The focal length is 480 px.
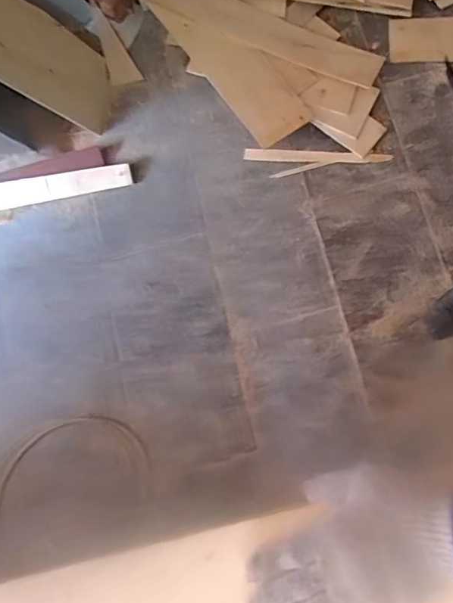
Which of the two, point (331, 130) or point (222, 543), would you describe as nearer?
point (222, 543)

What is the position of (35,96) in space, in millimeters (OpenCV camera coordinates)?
(-490, -577, 1420)

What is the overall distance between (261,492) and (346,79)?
1.126m

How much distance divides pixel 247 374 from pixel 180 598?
0.884m

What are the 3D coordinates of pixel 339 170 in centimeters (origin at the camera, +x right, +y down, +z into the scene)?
(33.0, -38.2, 130.5)

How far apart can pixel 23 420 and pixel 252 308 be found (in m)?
0.655

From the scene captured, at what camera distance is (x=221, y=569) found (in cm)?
47.5

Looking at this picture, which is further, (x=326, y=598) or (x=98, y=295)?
(x=98, y=295)

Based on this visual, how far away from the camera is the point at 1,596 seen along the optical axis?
0.529 m

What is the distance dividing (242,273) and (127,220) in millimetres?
361

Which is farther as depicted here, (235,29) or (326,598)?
(235,29)

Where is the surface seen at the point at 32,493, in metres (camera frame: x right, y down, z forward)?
(-0.438, 0.450, 1.451)

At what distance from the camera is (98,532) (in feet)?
4.590

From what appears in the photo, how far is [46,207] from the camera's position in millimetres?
1553

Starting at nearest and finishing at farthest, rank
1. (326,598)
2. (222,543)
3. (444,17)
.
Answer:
(326,598) → (222,543) → (444,17)

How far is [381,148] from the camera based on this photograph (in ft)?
4.189

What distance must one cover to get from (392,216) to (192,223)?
0.564 m

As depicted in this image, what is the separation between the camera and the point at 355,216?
1.287m

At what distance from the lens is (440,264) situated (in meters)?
1.215

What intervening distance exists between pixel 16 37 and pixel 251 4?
624 millimetres

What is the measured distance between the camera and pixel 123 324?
57.36 inches

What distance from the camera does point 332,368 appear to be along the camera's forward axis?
1.271m

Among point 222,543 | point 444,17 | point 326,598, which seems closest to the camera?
point 326,598
